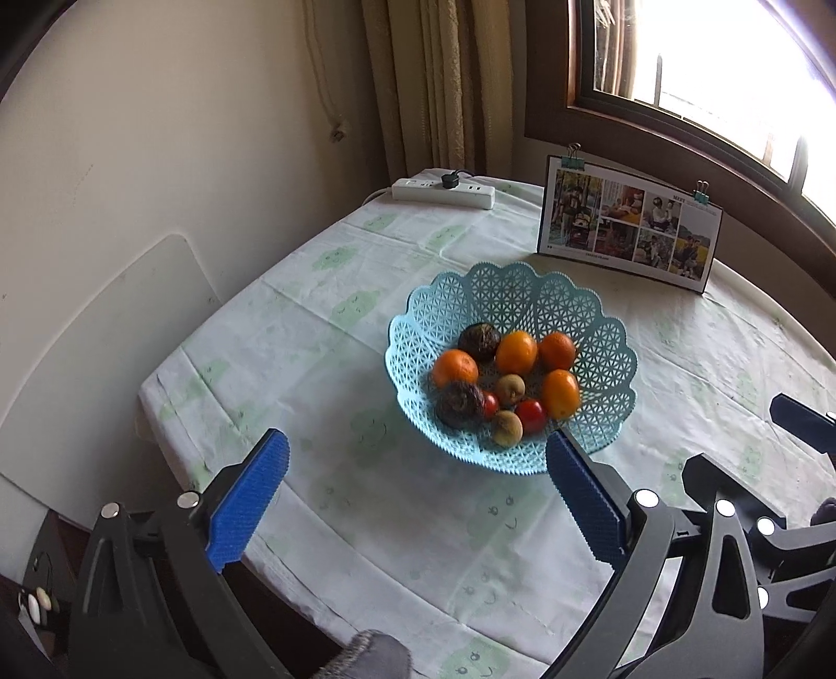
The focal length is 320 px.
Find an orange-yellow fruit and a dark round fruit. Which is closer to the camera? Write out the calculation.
Orange-yellow fruit: at (515, 356), depth ~ 27.1 cm
Dark round fruit: at (460, 406), depth ~ 23.7 cm
Compare the depths: 23.7 < 27.1
Closer: dark round fruit
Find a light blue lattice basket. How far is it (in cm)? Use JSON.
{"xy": [512, 298], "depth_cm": 32.8}
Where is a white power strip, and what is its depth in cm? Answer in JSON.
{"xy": [405, 189], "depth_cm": 54.6}
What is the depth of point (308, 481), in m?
0.243
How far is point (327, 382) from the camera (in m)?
0.307
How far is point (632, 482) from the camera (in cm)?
21.2
